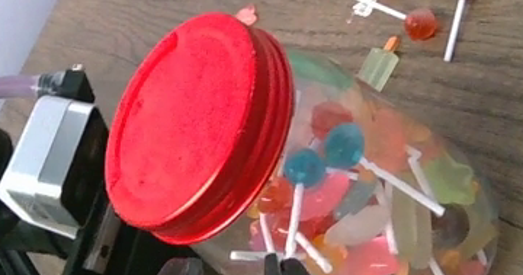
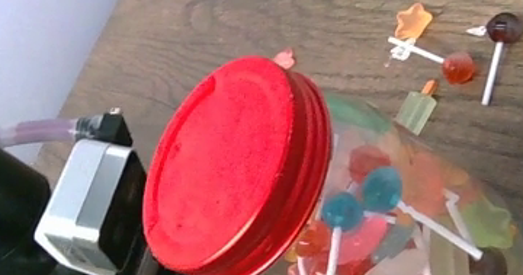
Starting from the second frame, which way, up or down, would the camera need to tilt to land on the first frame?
Down
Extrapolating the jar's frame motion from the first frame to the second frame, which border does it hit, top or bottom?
Bottom
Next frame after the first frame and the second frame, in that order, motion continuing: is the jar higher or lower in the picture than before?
Lower
